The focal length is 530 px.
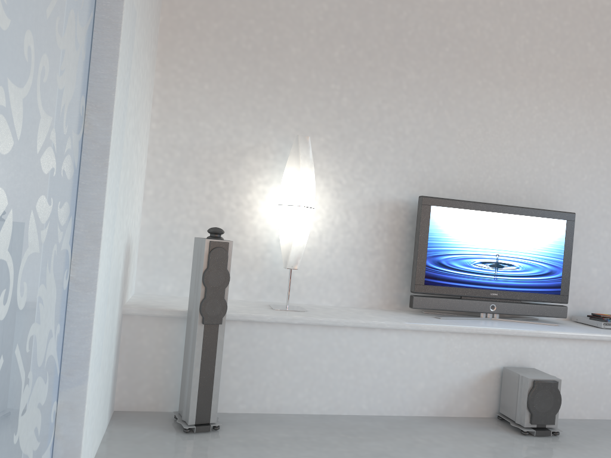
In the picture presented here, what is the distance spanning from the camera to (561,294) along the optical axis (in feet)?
14.2

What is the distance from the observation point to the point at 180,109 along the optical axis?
3.91 metres

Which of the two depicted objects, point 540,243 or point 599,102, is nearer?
point 540,243

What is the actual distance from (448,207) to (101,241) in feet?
9.09

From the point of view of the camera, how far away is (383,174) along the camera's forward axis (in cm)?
425

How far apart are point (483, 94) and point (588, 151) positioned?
111 centimetres

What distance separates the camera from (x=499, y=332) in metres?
3.75

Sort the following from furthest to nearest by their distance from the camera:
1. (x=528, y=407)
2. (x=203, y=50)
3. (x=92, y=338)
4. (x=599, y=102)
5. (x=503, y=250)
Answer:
(x=599, y=102) > (x=503, y=250) > (x=203, y=50) > (x=528, y=407) > (x=92, y=338)

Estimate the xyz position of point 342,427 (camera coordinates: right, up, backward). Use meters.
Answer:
(0.23, -1.25, -3.32)

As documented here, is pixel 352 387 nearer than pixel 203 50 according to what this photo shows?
Yes

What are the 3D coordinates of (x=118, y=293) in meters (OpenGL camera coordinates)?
(-1.04, -0.36, -2.94)

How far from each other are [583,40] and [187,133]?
3.50 metres

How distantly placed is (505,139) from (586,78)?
97cm

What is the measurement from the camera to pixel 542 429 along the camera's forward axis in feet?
11.5

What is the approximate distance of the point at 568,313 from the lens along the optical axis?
4.62 metres

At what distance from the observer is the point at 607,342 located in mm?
4002

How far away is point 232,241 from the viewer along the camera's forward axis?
122 inches

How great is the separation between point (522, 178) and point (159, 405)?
338 centimetres

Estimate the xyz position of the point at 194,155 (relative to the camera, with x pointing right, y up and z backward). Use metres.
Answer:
(-0.82, 0.54, -3.94)

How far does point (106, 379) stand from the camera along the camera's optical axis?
9.13 feet

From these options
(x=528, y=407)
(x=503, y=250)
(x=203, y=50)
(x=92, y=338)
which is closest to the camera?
(x=92, y=338)

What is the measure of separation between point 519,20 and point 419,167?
5.13 ft
